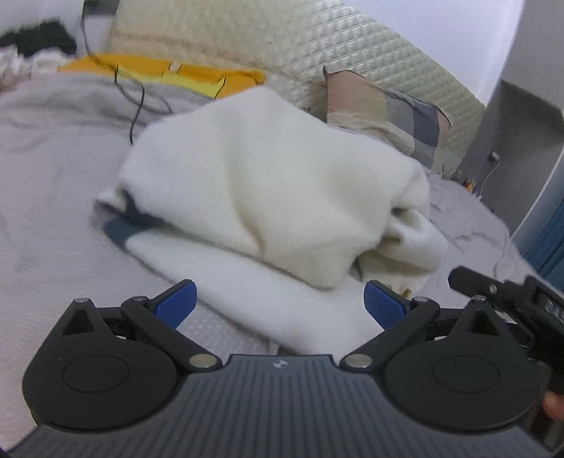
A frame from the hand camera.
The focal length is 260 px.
Say whether the point at (311,317) sits closer to the lens than the white fleece garment @ (268,197) does.
yes
How far is it from the point at (408,198) over to the white fleece garment @ (268,197)?
Looks like 0.197 m.
Give me the depth of the point at (464,59).
Depth: 1.003 m.
Depth ordering question: the point at (281,194) in front of the point at (288,8) relative to the camera?
yes
